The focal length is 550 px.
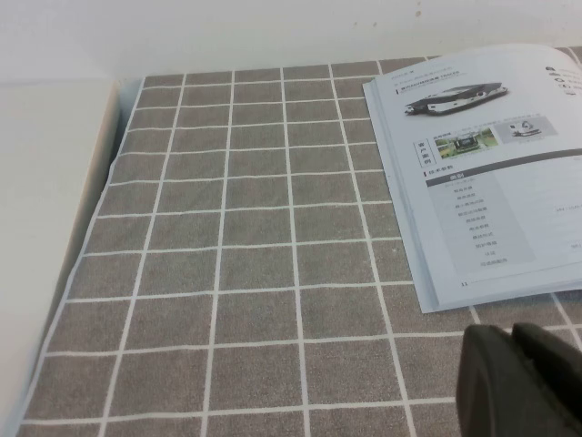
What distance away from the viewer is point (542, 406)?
7.9cm

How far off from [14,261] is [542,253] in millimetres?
346

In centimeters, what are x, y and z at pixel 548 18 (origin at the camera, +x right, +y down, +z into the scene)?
(28.2, -22.4, 59.7)

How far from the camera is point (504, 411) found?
3.09 inches

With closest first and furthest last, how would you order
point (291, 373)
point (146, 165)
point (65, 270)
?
point (291, 373), point (65, 270), point (146, 165)

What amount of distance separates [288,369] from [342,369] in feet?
0.097

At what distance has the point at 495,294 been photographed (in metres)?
0.331

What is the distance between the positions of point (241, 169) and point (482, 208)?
192 millimetres

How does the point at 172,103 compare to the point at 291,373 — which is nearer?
the point at 291,373

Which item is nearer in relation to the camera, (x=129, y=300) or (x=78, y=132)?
(x=129, y=300)

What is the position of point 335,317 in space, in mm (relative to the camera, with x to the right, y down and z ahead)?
(29, 55, 331)

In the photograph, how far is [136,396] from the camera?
0.294m

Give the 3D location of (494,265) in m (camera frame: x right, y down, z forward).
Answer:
(0.129, 0.025, 0.346)

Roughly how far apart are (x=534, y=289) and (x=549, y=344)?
0.250m

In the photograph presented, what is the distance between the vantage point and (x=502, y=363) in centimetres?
9.2

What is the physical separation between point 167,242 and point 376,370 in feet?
0.567

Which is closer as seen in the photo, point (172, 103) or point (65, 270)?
point (65, 270)

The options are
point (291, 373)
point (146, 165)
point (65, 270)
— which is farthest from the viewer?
point (146, 165)

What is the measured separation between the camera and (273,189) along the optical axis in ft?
1.419

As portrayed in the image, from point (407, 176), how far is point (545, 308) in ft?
0.489

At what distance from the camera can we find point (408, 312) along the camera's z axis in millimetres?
331

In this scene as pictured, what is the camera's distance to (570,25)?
604 millimetres

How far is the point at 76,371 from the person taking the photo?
12.09 inches
